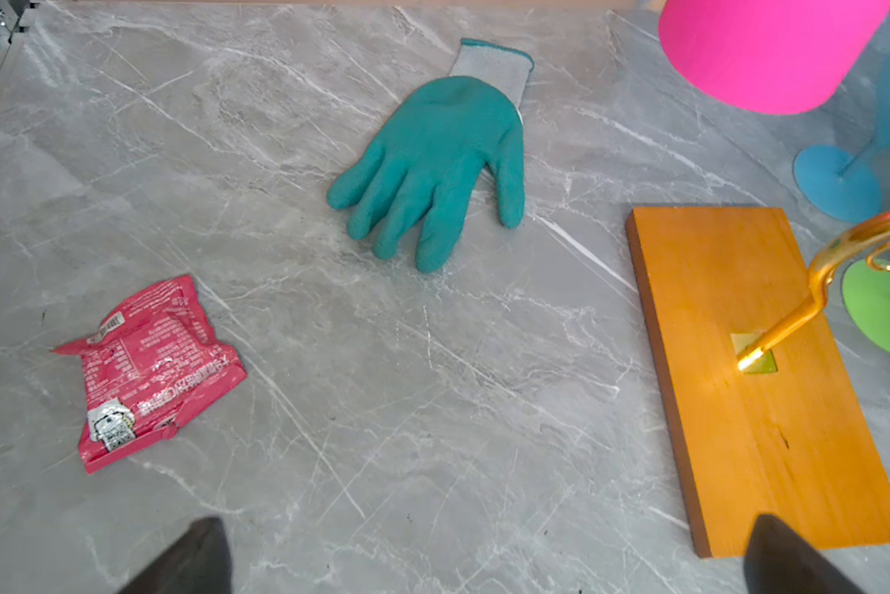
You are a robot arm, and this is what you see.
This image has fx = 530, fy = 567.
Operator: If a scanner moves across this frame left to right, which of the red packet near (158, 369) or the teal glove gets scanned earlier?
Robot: The red packet.
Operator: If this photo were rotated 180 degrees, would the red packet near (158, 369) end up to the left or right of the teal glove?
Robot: Right.
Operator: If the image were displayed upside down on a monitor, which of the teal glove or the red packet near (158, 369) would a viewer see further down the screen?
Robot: The teal glove.
